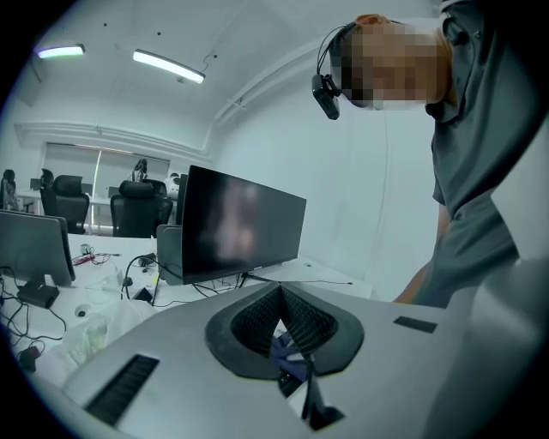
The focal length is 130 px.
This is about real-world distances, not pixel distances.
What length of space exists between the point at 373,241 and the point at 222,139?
11.163ft

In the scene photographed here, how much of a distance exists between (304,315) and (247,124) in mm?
2697

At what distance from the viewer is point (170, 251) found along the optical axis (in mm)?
390

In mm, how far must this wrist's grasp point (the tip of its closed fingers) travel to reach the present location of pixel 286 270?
753

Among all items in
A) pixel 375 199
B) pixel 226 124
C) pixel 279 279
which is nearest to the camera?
pixel 279 279

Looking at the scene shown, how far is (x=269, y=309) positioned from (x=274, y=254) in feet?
1.808

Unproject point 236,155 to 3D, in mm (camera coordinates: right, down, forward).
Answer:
(-710, -1144, 2138)

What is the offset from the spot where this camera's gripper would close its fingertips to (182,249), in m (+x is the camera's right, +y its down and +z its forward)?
(-0.282, 0.035, 0.217)

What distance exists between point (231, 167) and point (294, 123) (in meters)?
1.395

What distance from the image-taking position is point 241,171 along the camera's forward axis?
196.6 cm

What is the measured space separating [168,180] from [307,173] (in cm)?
198.5

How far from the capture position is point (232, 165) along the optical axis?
218.5 centimetres

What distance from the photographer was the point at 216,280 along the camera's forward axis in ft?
1.765

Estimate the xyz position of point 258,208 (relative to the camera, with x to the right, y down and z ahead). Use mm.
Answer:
(-69, -41, 510)

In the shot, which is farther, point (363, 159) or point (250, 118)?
point (250, 118)

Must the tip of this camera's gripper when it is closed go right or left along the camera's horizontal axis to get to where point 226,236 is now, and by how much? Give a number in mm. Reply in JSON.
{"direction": "left", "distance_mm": 179}

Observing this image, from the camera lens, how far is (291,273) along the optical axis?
774 millimetres

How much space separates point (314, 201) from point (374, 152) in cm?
63.2

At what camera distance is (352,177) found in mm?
893

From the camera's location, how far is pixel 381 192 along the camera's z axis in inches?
29.40

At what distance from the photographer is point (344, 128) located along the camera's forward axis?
92.6 centimetres

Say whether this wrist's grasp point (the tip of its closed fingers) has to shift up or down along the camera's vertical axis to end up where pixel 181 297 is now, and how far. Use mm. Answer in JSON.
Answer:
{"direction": "down", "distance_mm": 241}

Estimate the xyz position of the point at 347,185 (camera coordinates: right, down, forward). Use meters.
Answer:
(0.559, -0.261, 0.916)

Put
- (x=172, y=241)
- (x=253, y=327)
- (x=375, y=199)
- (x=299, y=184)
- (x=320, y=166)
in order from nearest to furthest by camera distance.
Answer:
(x=253, y=327) → (x=172, y=241) → (x=375, y=199) → (x=320, y=166) → (x=299, y=184)

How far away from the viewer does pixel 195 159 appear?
2566mm

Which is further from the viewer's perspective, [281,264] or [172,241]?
[281,264]

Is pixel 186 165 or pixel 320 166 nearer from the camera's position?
pixel 320 166
